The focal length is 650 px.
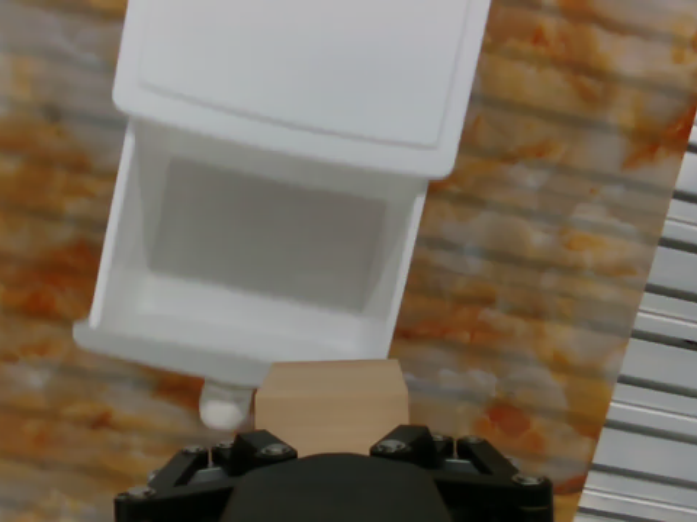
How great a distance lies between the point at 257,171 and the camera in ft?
1.374

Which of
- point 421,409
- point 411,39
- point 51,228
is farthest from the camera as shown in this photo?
point 421,409

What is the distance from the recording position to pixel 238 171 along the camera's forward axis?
0.420 metres

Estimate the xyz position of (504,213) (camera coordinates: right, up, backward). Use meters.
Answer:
(0.127, 0.038, -0.535)

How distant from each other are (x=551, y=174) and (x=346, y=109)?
0.892ft

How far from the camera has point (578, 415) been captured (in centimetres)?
55.6

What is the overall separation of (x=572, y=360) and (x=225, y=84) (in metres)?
0.380

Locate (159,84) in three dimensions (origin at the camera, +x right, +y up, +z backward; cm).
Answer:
(-8.9, 8.3, -31.0)

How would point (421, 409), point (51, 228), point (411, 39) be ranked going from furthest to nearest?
point (421, 409) → point (51, 228) → point (411, 39)

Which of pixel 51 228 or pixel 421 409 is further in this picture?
pixel 421 409

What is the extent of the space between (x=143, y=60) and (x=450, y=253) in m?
0.301

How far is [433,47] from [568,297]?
29.8 centimetres

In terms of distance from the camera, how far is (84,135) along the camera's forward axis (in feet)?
1.648

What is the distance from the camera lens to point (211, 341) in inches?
15.09

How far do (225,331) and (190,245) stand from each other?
2.38 inches

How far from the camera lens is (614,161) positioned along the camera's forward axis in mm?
538

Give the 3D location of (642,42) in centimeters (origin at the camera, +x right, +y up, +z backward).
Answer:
(23.5, 17.4, -53.2)

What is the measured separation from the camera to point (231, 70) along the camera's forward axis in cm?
31.2

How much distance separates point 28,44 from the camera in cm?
49.3

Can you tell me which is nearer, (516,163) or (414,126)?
(414,126)

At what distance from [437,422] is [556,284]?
0.494 ft

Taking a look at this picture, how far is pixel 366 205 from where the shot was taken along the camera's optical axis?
1.389ft

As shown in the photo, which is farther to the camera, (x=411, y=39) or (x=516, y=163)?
(x=516, y=163)
